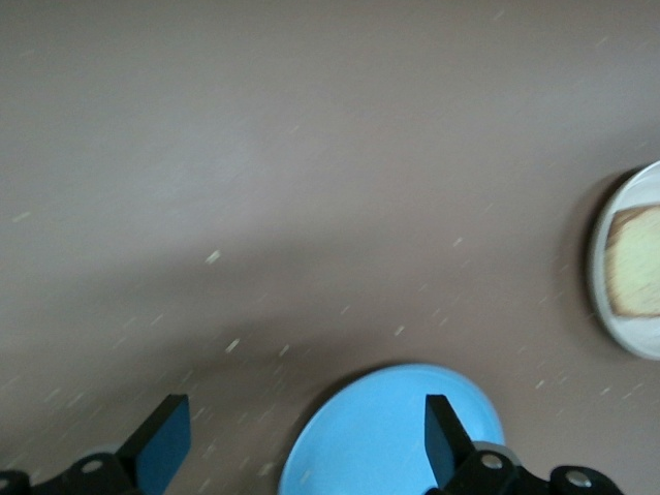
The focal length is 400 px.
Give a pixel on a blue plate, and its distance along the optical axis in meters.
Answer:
[391, 433], 0.342 meters

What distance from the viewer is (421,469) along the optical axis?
35.2 centimetres

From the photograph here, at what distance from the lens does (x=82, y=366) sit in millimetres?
283

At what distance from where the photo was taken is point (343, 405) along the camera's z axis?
327mm

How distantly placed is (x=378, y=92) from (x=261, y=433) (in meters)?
0.291

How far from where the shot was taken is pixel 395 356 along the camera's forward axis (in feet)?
1.127

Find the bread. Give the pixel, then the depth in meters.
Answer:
(635, 263), 0.391 meters

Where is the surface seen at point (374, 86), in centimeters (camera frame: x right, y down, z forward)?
(3.6, -13.0, 32.3)

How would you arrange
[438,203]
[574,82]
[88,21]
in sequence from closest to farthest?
[88,21] < [438,203] < [574,82]

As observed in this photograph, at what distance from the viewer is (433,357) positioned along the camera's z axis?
1.159 ft

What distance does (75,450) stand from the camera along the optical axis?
28.6 cm

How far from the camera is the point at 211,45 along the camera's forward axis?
290 millimetres

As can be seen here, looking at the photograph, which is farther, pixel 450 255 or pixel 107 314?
pixel 450 255

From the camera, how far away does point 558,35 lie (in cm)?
36.2

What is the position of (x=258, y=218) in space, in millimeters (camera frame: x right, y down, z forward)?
(-54, -22, 307)

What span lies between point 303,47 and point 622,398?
1.528ft

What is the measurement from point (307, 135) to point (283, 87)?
0.040m

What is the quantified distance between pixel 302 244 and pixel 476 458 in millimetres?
229

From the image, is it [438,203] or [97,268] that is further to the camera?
[438,203]
